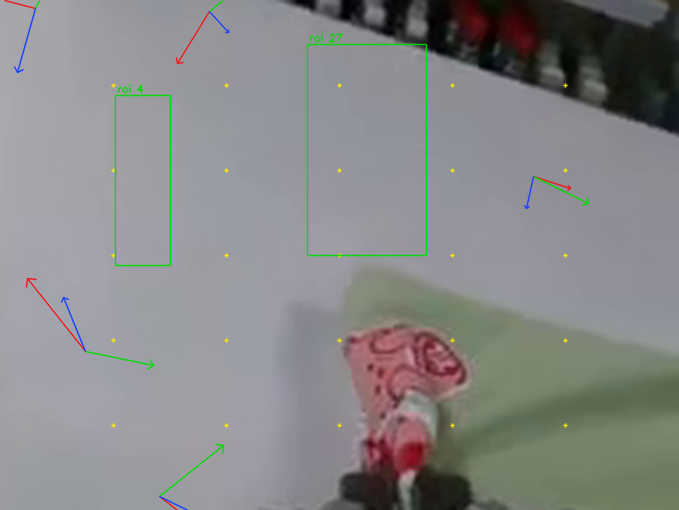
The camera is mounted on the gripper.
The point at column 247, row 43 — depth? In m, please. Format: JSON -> {"result_m": 0.434}
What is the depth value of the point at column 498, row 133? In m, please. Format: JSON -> {"result_m": 0.437}
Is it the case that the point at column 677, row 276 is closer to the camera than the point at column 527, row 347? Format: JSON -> {"result": false}
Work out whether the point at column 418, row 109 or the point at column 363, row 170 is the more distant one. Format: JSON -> {"result": "point at column 418, row 109"}
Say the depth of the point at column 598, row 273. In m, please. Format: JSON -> {"result_m": 0.353}
